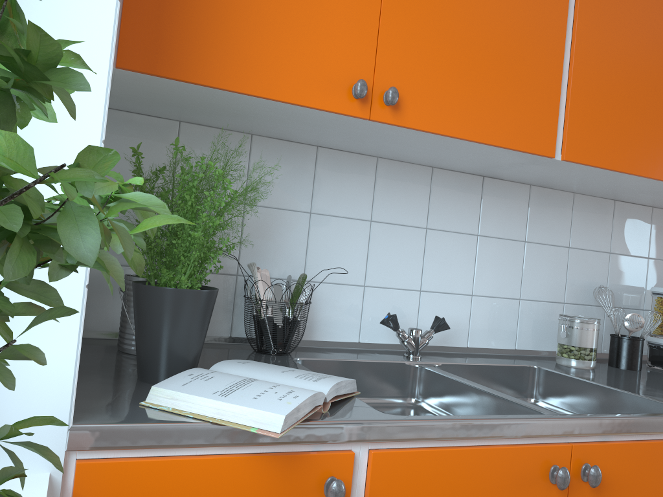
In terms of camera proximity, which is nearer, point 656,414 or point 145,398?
point 145,398

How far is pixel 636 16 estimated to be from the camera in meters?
1.52

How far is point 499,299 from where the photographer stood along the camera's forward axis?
71.2 inches

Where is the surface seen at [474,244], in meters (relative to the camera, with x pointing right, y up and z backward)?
(0.50, -0.01, -1.77)

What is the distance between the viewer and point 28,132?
70cm

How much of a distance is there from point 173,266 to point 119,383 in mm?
220

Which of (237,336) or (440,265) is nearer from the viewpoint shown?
(237,336)

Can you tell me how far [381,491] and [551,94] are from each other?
1.04 meters

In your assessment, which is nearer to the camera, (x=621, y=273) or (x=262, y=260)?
(x=262, y=260)

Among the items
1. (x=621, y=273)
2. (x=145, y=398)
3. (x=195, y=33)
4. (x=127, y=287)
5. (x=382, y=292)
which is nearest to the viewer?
(x=145, y=398)

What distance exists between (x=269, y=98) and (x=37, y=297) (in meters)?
1.00

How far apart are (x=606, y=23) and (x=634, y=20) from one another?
0.10 m

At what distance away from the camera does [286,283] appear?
1.50m

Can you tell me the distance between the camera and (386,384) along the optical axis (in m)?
1.47

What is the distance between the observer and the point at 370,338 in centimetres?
164

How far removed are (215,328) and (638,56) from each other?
52.1 inches

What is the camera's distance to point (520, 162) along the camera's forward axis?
151 cm

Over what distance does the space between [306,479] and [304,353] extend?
61 centimetres

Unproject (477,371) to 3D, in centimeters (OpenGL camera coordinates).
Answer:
(45, -35, -157)

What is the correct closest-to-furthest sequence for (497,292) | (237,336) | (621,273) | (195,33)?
(195,33), (237,336), (497,292), (621,273)

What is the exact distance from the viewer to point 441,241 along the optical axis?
68.0 inches

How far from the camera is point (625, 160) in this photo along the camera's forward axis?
1.51 metres

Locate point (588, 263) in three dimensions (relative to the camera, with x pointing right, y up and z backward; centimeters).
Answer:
(93, -7, -195)
